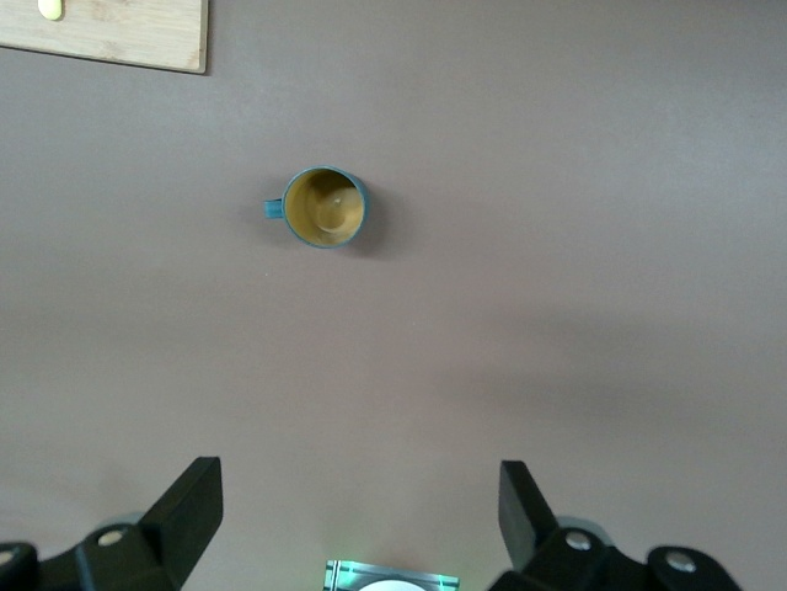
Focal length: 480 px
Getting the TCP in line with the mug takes 2.9 inches left and 4.7 inches up.
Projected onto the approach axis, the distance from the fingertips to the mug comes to 16.3 inches.
